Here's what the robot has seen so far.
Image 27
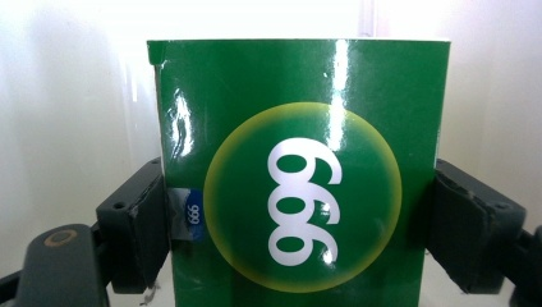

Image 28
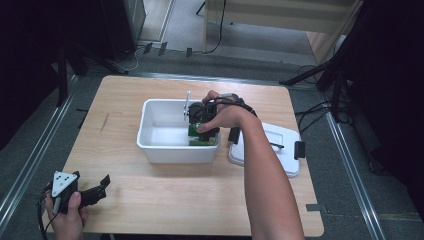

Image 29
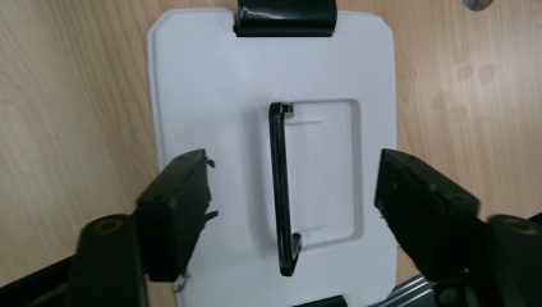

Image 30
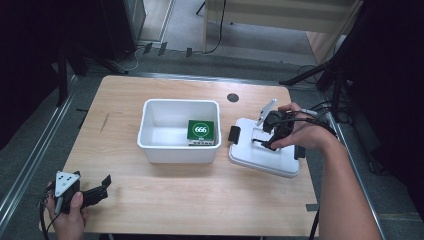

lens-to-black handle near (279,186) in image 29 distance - 16.7 cm
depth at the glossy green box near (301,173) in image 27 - 7.5 cm
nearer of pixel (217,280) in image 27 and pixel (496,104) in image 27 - pixel (217,280) in image 27
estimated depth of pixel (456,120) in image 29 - 26.2 cm
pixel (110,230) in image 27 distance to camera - 6.4 cm
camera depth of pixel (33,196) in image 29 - 18.4 cm
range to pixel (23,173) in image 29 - 18.2 cm
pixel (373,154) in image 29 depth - 21.6 cm
